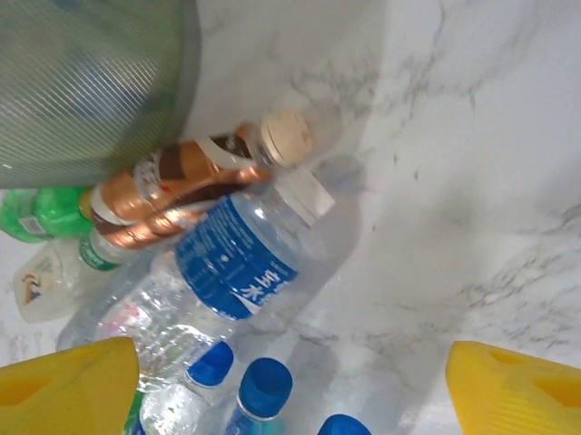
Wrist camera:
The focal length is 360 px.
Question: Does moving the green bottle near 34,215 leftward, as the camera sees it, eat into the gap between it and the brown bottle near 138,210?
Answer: No.

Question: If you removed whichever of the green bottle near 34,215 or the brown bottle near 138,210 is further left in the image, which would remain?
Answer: The brown bottle.

